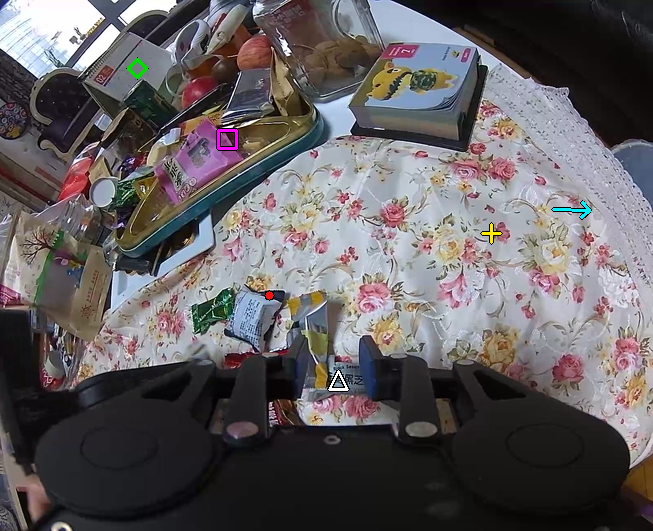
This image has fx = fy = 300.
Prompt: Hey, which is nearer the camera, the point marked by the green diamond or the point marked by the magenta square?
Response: the point marked by the magenta square

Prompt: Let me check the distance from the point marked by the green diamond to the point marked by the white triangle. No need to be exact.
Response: about 68cm

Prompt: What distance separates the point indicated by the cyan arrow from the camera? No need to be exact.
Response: about 18cm

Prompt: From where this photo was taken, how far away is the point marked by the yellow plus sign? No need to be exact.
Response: about 21cm

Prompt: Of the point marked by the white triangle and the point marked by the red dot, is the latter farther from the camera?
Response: yes

